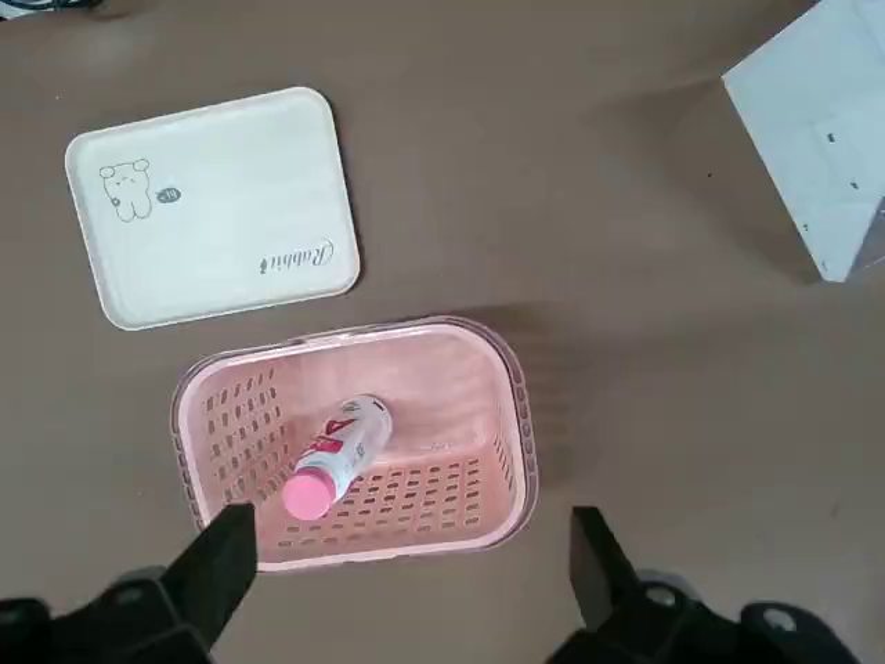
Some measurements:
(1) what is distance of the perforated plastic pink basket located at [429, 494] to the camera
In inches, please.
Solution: 21.4
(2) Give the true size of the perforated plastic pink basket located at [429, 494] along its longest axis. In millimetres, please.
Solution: 298
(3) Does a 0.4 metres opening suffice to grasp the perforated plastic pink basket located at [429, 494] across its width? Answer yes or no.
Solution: Yes
